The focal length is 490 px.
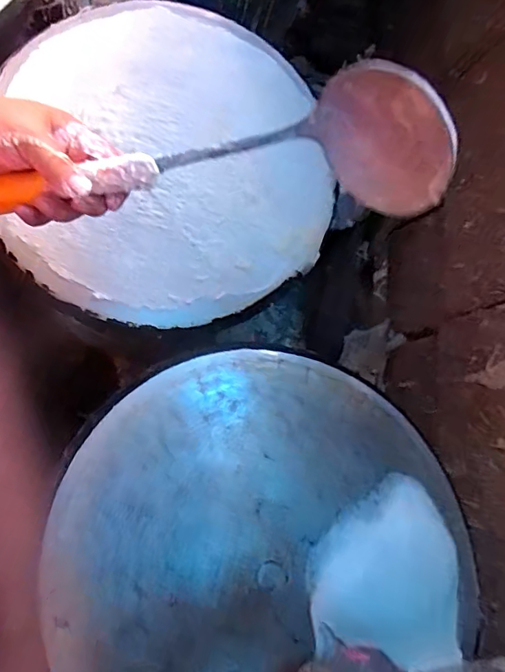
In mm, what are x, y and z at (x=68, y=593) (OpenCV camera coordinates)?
(-159, 212, 409)

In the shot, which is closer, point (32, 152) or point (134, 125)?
point (32, 152)

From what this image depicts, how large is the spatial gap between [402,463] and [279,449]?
0.119m

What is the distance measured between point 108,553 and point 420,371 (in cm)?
52.2

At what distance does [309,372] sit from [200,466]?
13.8cm

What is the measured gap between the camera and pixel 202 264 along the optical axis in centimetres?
47.5

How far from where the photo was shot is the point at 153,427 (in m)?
0.442

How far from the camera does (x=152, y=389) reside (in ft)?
1.470

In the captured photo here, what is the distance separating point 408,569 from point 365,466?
8.9cm

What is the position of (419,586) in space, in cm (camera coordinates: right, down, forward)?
(13.2, 21.0, 48.2)

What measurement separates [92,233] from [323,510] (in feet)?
1.078

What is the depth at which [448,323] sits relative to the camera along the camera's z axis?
75.6cm

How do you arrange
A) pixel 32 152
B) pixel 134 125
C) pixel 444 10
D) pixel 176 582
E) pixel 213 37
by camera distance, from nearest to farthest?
pixel 32 152 < pixel 176 582 < pixel 134 125 < pixel 213 37 < pixel 444 10

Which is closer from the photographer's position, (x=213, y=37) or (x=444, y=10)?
(x=213, y=37)

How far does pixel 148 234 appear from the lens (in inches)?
18.10

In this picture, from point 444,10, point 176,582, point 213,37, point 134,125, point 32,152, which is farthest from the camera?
point 444,10

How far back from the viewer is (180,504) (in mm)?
433

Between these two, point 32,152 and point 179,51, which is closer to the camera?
point 32,152

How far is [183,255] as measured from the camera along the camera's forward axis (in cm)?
46.9

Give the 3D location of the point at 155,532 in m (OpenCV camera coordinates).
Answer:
(-0.089, 0.164, 0.426)

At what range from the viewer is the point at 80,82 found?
0.466 metres

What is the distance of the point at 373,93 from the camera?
11.70 inches

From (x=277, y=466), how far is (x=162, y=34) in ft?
1.548
